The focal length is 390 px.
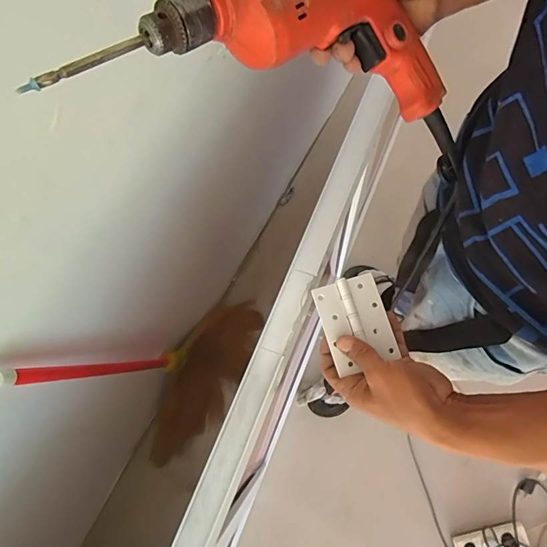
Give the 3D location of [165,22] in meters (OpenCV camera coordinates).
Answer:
(-0.070, -0.161, 0.250)

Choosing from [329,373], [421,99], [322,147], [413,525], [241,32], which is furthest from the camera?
[322,147]

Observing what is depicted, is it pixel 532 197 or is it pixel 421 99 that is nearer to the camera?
pixel 532 197

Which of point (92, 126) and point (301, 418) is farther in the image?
point (301, 418)

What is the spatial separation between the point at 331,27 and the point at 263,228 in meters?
1.06

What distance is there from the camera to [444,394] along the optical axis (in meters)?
0.36

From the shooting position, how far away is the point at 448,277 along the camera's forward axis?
1.515 feet

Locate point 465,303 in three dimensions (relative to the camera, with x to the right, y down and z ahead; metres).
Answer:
(0.220, 0.034, 0.446)

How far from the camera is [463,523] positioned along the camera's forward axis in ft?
3.53

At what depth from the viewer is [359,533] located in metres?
1.24

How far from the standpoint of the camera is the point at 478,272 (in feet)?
1.21

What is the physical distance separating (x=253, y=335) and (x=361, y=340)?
2.955 feet

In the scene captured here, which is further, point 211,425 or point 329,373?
point 211,425

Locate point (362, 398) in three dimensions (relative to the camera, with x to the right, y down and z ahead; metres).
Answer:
(0.087, 0.122, 0.380)

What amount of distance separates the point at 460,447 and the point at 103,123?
51.3 centimetres

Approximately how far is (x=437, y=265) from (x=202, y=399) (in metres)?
0.91

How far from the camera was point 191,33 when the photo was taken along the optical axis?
0.26 m

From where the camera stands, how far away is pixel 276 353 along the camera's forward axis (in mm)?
456

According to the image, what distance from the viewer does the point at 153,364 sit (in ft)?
3.07

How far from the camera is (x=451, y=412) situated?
1.120 ft

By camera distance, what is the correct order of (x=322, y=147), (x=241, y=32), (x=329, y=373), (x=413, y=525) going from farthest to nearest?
1. (x=322, y=147)
2. (x=413, y=525)
3. (x=329, y=373)
4. (x=241, y=32)

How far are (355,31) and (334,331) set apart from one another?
28.7cm

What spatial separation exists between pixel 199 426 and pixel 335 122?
3.698 feet
